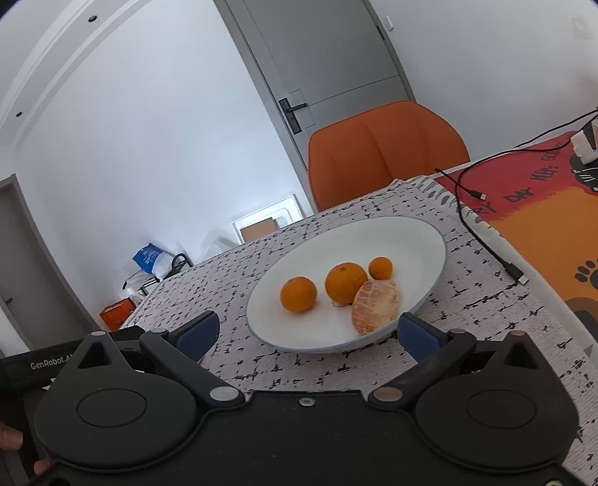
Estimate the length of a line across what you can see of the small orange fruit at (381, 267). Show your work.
Real size ≈ 2.6 cm
Edge pixels: (368, 269), (393, 267)
Apparent size = sqrt((393 - 368)^2 + (269 - 267)^2) = 25 px
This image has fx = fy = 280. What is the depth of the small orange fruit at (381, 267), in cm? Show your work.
Distance from the camera = focal length * real size / apparent size = 280 * 2.6 / 25 = 29.1 cm
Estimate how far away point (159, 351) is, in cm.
7.1
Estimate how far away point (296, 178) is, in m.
1.718
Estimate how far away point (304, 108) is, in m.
1.532
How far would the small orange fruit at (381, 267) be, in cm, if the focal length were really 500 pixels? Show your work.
Distance from the camera = focal length * real size / apparent size = 500 * 2.6 / 25 = 52.0 cm
